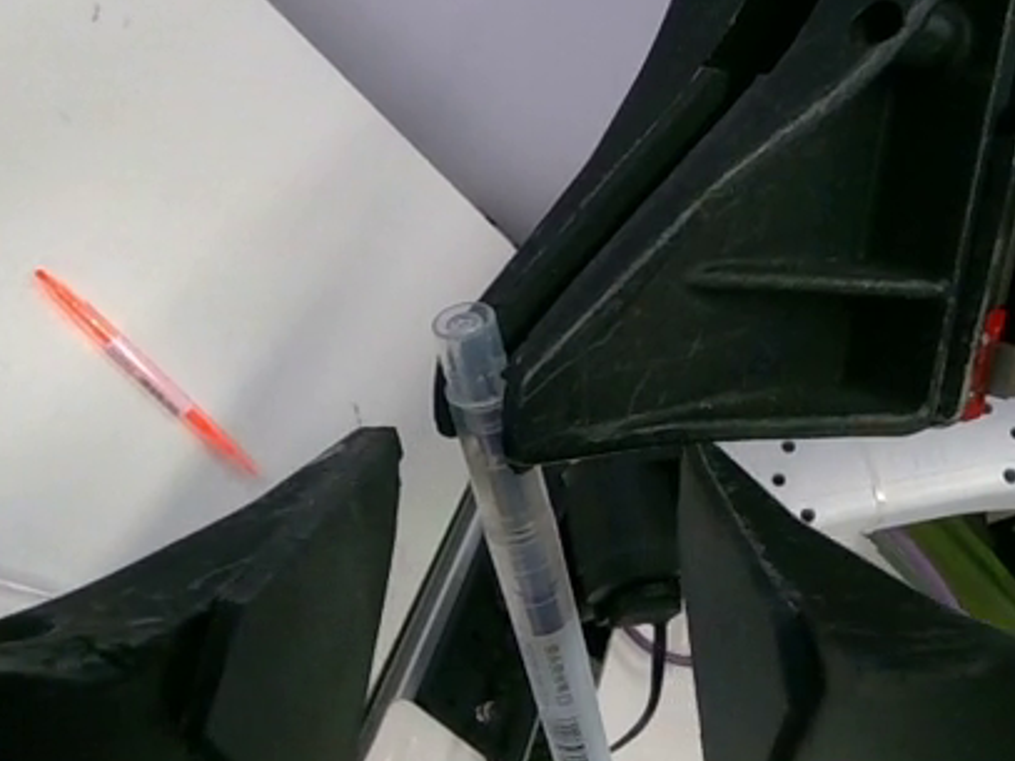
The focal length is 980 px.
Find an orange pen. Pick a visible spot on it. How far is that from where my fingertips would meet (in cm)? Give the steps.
Where the fingertips would meet: pixel (531, 458), depth ≈ 14.9 cm
Orange pen: pixel (118, 350), depth ≈ 46.4 cm
Forward = object depth - fingertip depth = 46.4 - 14.9 = 31.5 cm
Right of the fingertips ≈ -20.9 cm
Down from the fingertips ≈ -1.6 cm
Distance = √(forward² + right² + down²) = √(31.5² + (-20.9)² + (-1.6)²) = 37.8 cm
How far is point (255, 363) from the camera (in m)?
0.52
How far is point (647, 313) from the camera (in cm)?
13.4
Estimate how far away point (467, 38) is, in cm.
68.6
